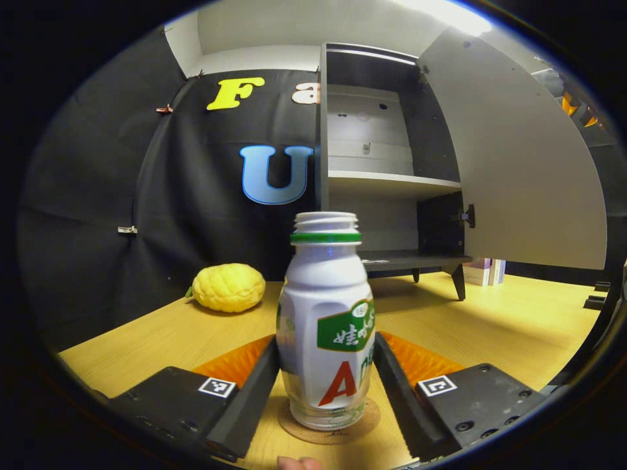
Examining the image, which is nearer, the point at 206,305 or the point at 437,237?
the point at 206,305

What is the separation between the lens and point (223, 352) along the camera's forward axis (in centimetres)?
25.8

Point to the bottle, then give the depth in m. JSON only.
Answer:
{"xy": [325, 320], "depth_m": 0.093}

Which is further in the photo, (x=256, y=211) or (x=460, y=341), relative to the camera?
(x=256, y=211)

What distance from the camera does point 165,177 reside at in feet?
2.434

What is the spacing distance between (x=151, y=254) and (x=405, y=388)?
1021 millimetres

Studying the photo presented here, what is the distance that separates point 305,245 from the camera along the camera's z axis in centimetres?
10.4

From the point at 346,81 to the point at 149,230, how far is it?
44.31 inches

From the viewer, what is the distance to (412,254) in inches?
19.49

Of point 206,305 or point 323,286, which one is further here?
point 206,305

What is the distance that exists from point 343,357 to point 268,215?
76.4cm

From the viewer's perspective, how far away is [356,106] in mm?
692

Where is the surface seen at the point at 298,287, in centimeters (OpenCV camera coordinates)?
(-0.8, 3.0, 10.2)

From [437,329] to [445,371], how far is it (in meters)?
0.313

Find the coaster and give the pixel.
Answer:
(360, 424)

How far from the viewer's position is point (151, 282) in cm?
73.0

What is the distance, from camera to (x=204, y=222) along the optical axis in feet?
2.562

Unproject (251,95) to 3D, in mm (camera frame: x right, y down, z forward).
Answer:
(-332, -806, 808)

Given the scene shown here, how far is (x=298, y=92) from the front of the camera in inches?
33.64
